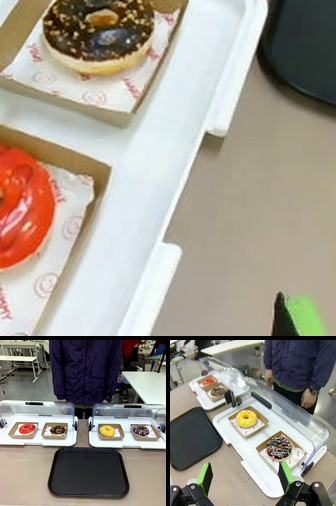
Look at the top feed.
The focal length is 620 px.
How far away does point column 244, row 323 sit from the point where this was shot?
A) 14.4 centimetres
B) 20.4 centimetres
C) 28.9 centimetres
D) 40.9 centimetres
D
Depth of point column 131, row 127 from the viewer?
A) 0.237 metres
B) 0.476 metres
B
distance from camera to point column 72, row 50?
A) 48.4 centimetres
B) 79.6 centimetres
A
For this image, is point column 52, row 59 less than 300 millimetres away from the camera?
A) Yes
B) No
B
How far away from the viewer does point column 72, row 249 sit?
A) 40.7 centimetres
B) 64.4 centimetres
A
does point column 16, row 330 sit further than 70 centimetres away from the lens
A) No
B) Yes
A
